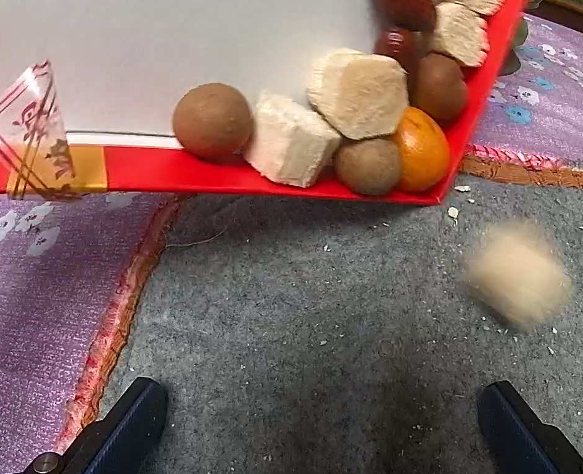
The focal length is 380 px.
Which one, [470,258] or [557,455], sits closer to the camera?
[557,455]

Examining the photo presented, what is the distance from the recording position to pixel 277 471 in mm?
92

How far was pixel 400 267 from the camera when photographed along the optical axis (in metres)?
0.137

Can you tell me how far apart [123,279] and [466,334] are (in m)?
0.132

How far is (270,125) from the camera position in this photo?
106 mm

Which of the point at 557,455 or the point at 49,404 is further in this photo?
the point at 49,404

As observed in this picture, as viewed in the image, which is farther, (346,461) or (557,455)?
(346,461)

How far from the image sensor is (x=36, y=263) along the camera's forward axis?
0.164 metres

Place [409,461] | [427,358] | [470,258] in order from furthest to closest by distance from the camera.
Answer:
1. [470,258]
2. [427,358]
3. [409,461]

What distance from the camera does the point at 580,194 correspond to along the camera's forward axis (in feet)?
0.516

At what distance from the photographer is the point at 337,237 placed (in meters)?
0.148

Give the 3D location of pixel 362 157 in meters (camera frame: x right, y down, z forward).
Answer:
(0.022, -0.025, 0.117)

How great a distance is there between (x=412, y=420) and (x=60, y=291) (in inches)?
6.10

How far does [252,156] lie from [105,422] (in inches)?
3.38

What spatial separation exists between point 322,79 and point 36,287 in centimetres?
15.6

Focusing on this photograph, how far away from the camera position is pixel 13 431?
0.334ft

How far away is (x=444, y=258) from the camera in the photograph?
139mm

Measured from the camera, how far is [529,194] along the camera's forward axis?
0.159 m

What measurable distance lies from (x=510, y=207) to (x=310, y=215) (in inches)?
3.67

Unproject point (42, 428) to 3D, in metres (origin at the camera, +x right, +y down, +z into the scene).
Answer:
(-0.093, 0.065, 0.104)

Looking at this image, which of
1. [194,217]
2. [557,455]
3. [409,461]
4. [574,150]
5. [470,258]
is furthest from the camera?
[574,150]

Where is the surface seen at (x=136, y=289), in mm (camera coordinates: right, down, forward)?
(-60, 19, 137)

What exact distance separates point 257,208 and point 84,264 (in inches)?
3.40
